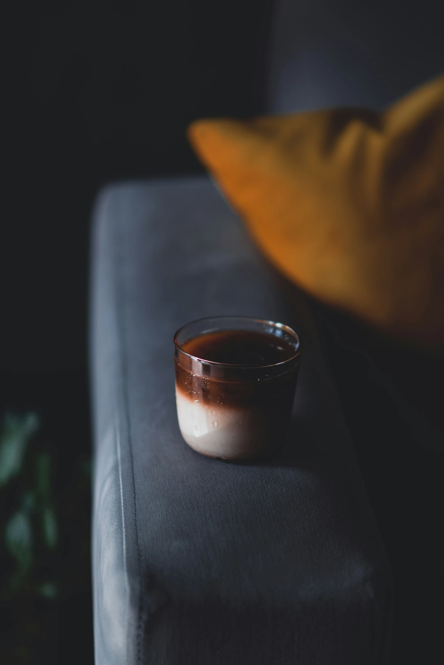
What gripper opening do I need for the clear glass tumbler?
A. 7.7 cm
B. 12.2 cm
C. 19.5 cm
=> A
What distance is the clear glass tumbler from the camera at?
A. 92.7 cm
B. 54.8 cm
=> B
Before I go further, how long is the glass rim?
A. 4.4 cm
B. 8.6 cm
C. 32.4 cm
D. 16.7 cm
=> B
